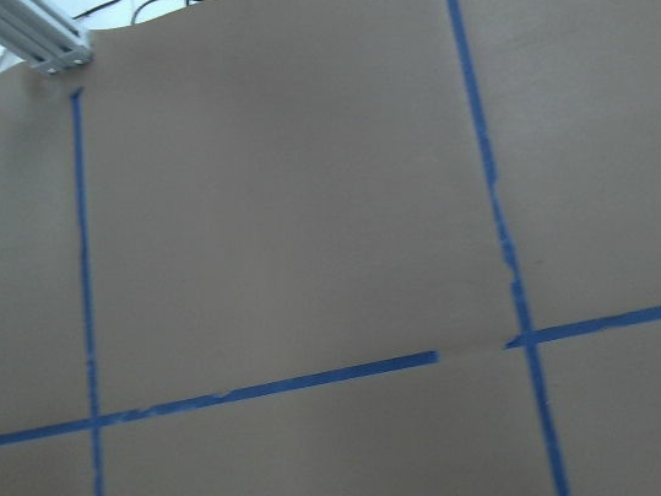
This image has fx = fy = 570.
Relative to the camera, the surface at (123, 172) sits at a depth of 0.59 m.
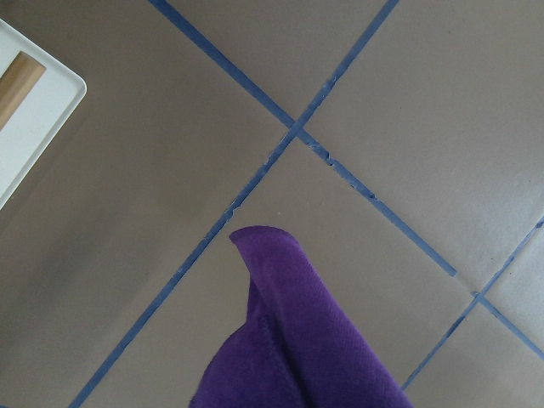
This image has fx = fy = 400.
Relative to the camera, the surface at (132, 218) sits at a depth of 0.38 m.
